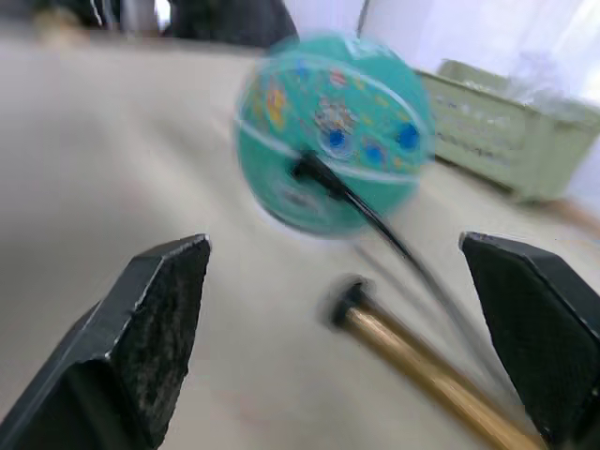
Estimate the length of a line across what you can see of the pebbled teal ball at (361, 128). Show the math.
Real size ≈ 15.2 cm
Edge pixels: (238, 154), (430, 114)
Apparent size = √((430 - 238)² + (154 - 114)²) = 196 px
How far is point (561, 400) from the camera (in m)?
0.06
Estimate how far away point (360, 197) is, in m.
0.28
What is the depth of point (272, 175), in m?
0.28
